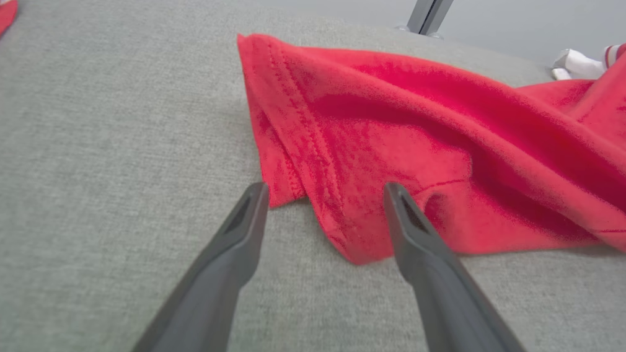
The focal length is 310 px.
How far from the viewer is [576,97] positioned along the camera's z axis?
19.3 centimetres

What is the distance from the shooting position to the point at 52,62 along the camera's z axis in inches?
6.96

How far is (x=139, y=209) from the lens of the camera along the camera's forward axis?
0.426ft

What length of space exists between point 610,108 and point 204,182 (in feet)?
0.86

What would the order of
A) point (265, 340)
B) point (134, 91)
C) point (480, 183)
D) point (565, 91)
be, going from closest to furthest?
point (265, 340), point (480, 183), point (134, 91), point (565, 91)

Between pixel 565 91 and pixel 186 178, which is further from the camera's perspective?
pixel 565 91

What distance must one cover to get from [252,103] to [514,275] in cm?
14.5

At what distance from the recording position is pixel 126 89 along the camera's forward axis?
0.17m

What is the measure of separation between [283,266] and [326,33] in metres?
0.20

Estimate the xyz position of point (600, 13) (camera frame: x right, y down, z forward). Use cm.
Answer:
(52.9, -30.1, 49.3)

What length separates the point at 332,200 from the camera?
12.8 centimetres

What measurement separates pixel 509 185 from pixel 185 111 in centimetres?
16.4

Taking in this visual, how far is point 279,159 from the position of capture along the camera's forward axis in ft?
0.46

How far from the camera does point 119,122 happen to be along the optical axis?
156 millimetres

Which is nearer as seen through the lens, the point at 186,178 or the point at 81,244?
the point at 81,244

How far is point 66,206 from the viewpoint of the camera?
0.13 meters

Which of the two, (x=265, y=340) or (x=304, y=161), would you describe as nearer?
(x=265, y=340)

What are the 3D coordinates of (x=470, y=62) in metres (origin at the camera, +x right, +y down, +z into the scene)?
(0.143, -0.103, 0.262)

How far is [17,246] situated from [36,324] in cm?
3.2

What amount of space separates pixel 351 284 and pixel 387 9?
554 millimetres

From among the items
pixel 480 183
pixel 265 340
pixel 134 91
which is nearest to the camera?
pixel 265 340

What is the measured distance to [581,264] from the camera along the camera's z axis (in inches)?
5.63

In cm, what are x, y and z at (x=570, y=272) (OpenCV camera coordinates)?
(12.9, 4.9, 13.9)
